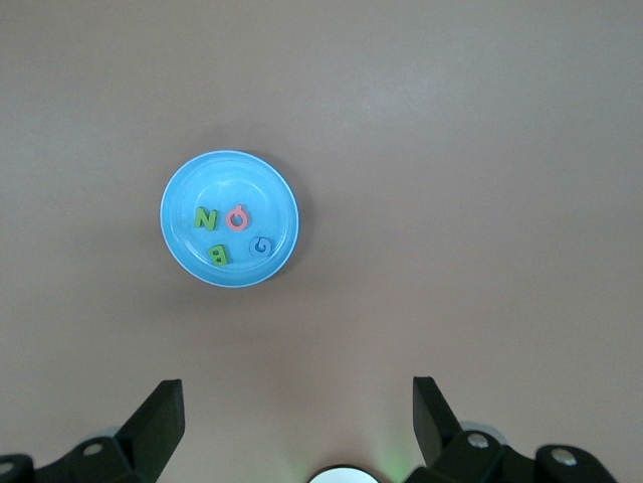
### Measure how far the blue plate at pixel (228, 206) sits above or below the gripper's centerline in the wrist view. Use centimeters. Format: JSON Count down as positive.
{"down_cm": -6.5}

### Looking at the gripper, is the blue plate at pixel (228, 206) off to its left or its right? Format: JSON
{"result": "left"}

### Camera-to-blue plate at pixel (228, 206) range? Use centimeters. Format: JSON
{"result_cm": 56.8}

